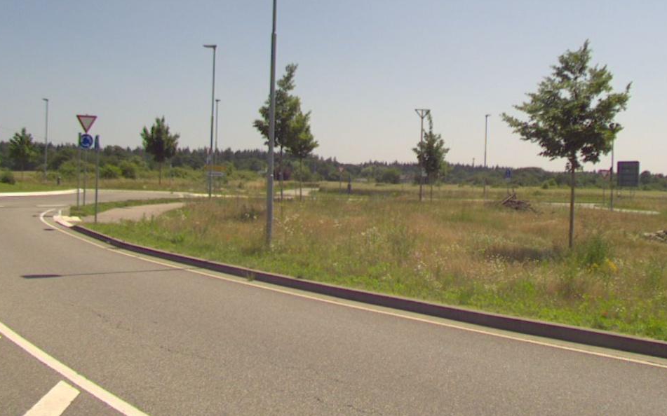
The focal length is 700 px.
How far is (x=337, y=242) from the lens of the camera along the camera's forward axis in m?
16.1

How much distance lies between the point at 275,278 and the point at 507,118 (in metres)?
6.60

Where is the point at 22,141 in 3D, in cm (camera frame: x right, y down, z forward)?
(-3053, -644, 6931)

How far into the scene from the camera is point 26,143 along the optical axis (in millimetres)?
70074

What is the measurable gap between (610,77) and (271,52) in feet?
23.2

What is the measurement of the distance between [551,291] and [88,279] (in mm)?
7577

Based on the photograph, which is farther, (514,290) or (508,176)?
(508,176)

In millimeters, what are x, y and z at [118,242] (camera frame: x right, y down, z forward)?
(-5516, 858, 18224)

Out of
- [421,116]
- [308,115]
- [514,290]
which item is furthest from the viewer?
[421,116]

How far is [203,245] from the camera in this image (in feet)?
54.9

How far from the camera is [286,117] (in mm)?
24156

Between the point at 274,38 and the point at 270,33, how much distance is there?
127 mm

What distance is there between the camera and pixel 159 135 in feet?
223

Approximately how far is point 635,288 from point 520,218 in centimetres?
1594

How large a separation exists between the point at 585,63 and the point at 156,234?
1207cm

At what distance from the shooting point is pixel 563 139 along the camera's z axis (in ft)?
49.8

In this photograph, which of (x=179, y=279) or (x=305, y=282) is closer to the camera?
(x=305, y=282)

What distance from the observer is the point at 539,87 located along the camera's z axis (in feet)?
49.6

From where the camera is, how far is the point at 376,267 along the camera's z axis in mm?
11965

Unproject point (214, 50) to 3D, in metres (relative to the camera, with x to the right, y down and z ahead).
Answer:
(-6.11, -7.94, 35.87)

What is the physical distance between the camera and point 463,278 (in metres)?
11.2

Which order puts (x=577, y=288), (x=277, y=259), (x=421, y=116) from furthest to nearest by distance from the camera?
(x=421, y=116) → (x=277, y=259) → (x=577, y=288)

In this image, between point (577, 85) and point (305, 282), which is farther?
point (577, 85)
